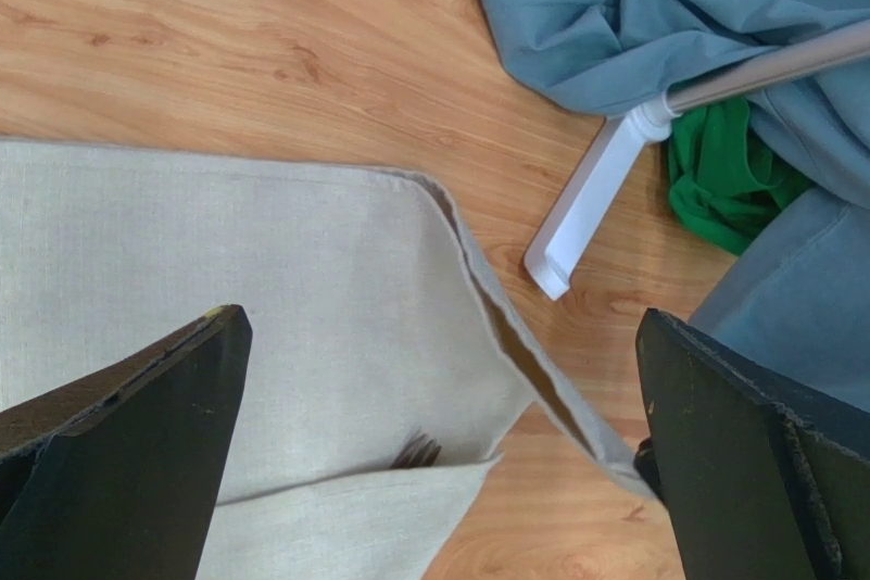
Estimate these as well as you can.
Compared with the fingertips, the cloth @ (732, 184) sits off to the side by 21 centimetres right.
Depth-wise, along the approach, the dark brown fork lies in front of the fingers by 9 centimetres.
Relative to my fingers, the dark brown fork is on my left.
